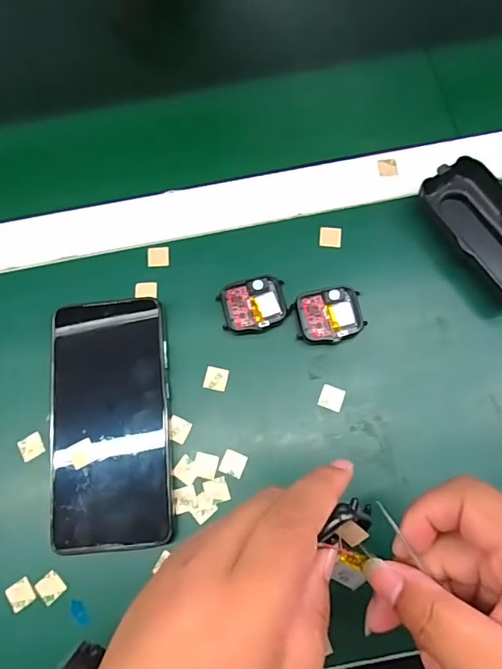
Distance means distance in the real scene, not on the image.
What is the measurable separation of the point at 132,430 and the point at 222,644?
0.168 meters

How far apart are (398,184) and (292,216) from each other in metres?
0.084

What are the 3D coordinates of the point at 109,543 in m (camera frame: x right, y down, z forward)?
(-0.089, 0.131, 0.300)

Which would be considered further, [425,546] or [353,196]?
[353,196]

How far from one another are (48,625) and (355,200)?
1.179ft

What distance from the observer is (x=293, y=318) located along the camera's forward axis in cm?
33.8

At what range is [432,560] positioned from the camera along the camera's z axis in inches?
8.46

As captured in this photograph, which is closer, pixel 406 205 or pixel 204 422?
pixel 204 422

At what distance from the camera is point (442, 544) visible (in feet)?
0.706

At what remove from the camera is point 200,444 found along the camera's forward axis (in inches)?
12.74

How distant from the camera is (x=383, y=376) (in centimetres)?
33.0

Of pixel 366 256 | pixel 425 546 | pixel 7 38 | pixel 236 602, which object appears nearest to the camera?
pixel 236 602

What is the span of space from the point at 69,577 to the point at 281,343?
206 mm

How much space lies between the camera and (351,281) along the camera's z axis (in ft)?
1.141

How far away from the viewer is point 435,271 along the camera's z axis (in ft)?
1.153

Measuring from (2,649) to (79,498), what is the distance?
9.9 cm

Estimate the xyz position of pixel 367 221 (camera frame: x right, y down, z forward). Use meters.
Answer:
(0.089, -0.086, 0.362)

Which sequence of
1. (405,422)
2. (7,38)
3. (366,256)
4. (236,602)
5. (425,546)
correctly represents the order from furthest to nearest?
(7,38)
(366,256)
(405,422)
(425,546)
(236,602)

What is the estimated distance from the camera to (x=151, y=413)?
31.9 centimetres

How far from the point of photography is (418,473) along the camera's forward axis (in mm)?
311

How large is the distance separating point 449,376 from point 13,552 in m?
0.314

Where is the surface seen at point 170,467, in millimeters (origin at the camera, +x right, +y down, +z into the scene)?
(-54, 88, 316)

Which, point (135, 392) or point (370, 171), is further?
point (370, 171)
